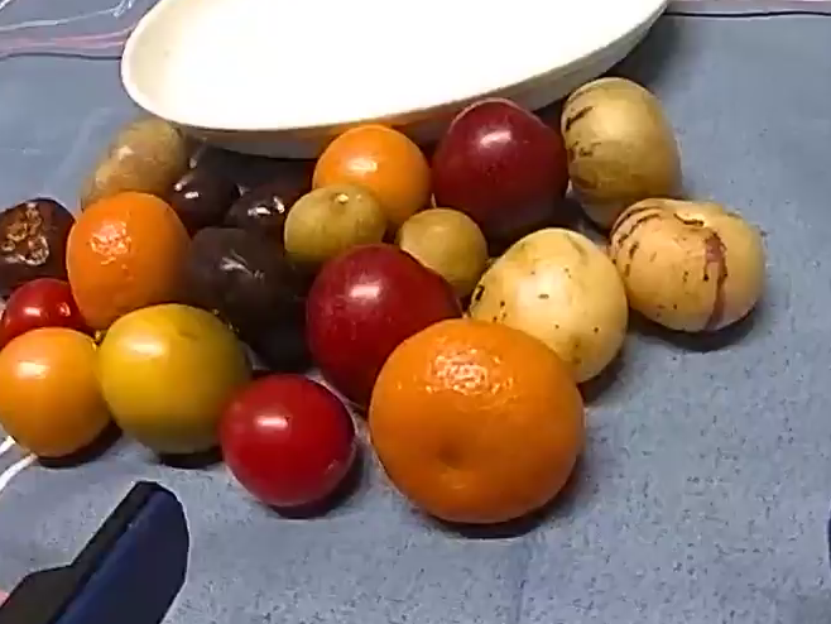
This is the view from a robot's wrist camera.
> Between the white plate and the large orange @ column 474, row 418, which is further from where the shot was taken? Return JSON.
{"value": "white plate"}
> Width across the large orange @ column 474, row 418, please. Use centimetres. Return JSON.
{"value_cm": 4.3}
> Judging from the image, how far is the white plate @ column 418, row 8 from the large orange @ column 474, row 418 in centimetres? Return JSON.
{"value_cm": 28.0}
